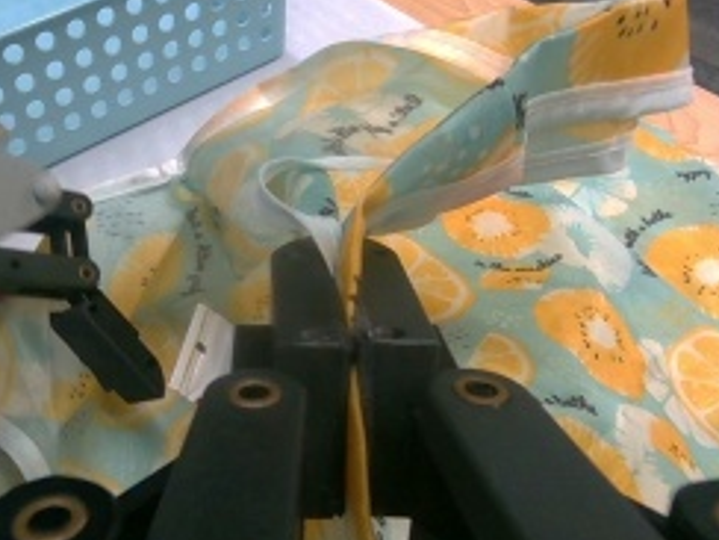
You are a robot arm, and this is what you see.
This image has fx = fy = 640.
- Depth of pixel x=213, y=408 from the viewer? Roughly is fine.
- ~7 centimetres
- If I'm looking through this camera, how far away is pixel x=693, y=28? Roughly is fine.
- ~147 centimetres
- Estimate how far pixel x=107, y=166 lies from pixel x=693, y=488 in the physical scene. Roughly is fine.
- ~30 centimetres
- Now find how far pixel x=693, y=28 is from pixel x=213, y=408. Roughly is fine.
- ~166 centimetres
- In this picture, how far from the camera is pixel x=42, y=264? Roughly is fine.
- ~17 centimetres
- Give the depth of pixel x=151, y=116 relative to the camera. Roughly is fine.
- ~33 centimetres
